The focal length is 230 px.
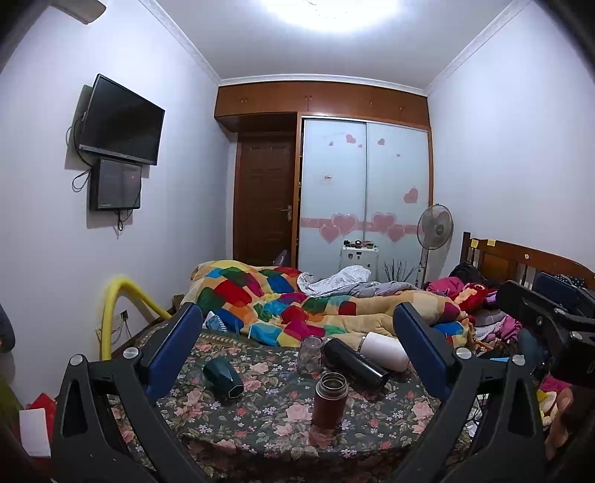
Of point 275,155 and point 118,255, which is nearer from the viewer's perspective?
point 118,255

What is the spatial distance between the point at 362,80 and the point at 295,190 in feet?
5.178

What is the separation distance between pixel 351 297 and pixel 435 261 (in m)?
1.659

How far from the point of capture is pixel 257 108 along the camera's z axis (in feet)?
7.561

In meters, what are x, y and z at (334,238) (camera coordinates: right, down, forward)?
(0.389, -0.012, 2.453)

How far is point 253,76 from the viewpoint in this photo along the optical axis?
7.231 ft

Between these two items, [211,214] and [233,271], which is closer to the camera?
[233,271]

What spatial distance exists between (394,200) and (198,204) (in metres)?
2.128

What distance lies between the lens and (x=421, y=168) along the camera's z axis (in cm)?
225.5

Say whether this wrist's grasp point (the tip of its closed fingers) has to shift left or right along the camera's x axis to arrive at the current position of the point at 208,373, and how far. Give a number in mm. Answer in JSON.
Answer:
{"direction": "left", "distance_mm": 203}

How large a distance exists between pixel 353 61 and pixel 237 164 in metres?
2.048

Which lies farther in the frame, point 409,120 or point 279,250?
point 279,250

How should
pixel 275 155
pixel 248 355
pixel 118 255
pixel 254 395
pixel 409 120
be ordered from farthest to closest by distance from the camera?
pixel 275 155 → pixel 409 120 → pixel 118 255 → pixel 248 355 → pixel 254 395

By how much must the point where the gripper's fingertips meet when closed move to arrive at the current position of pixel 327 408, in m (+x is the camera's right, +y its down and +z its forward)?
(0.051, 0.263, 0.189)

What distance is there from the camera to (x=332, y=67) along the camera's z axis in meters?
1.941

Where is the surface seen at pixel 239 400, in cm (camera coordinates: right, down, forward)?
(-13.1, 35.9, 40.4)

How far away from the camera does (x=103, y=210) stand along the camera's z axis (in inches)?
38.39

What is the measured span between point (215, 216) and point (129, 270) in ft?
5.289

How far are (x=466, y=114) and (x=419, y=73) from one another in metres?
0.781

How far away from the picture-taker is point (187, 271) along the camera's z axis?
207.8cm

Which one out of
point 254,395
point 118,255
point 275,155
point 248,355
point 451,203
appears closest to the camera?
point 254,395

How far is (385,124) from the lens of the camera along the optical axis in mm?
2224

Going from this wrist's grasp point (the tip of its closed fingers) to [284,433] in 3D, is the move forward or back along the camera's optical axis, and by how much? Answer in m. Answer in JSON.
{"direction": "forward", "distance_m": 0.190}

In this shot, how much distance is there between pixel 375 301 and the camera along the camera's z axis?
974 mm

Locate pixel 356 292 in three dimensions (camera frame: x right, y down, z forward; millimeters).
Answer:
(291, 266, 1097)

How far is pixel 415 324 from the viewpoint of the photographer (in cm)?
9.4

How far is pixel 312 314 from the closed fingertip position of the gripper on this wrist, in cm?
95.3
